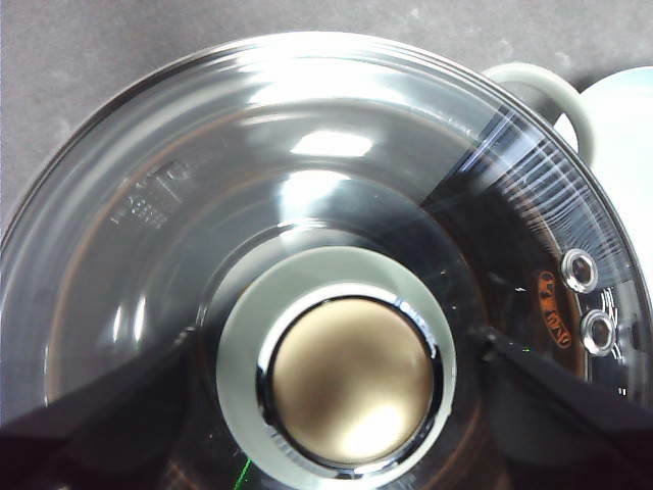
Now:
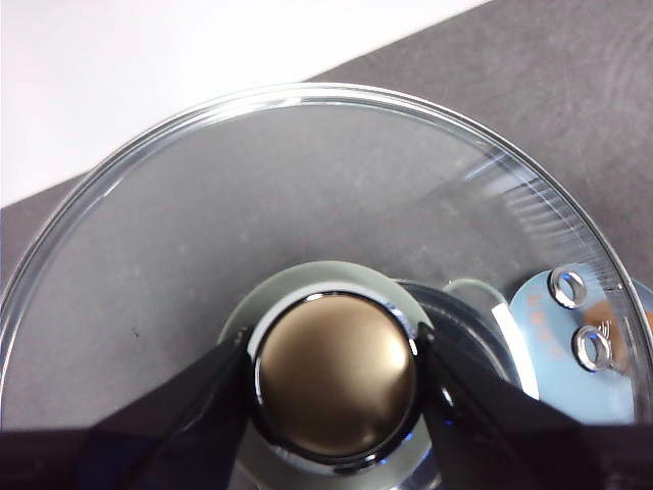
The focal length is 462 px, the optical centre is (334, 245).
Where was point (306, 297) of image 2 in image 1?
moved
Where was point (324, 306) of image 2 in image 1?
moved
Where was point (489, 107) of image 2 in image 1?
out of view
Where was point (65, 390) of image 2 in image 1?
out of view
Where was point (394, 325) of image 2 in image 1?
moved
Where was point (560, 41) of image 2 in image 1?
out of view
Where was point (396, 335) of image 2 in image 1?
moved
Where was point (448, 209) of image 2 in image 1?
out of view
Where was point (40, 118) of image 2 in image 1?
out of view
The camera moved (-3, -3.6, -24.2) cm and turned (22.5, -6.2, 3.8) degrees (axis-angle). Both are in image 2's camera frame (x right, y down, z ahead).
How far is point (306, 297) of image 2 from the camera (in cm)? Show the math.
Match in image 1: it moved, so can't triangulate
Estimated depth ≈ 11.1 cm
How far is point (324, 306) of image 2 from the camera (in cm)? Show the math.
Match in image 1: it moved, so can't triangulate
Estimated depth ≈ 11.0 cm
